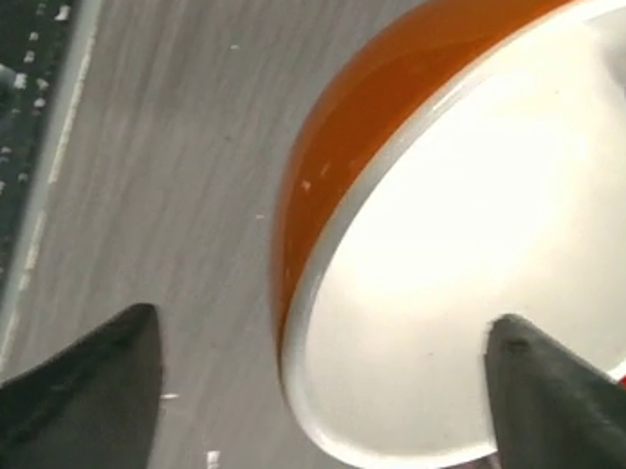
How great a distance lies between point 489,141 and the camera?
0.181m

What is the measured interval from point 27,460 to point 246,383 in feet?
1.199

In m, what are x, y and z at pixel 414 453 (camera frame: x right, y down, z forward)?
(0.023, 0.049, 0.174)

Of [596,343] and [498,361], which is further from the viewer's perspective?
[596,343]

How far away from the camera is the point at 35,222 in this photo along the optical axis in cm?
28.6

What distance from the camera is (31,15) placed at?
0.238m

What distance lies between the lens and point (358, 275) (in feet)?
0.583

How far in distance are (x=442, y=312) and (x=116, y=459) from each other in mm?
100

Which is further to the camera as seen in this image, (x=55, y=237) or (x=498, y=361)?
(x=55, y=237)

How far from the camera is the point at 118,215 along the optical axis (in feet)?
1.012

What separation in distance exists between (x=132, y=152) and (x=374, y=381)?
157 mm

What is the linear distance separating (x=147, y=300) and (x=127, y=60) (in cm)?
12.0

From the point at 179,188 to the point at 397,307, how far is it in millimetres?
157

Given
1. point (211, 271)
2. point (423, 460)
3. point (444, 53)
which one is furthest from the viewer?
point (211, 271)

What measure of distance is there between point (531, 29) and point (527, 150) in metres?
0.072

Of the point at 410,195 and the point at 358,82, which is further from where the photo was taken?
the point at 410,195

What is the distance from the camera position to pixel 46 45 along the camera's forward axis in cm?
24.7

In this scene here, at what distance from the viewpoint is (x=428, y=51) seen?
4.91 inches

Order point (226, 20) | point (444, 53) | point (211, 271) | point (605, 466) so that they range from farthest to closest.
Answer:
point (211, 271) → point (226, 20) → point (444, 53) → point (605, 466)

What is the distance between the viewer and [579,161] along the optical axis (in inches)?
7.30

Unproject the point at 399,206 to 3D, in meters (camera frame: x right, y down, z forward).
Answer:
(0.020, -0.007, 0.181)

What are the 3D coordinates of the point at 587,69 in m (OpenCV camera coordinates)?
(0.058, -0.035, 0.163)

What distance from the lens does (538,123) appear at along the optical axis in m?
0.179
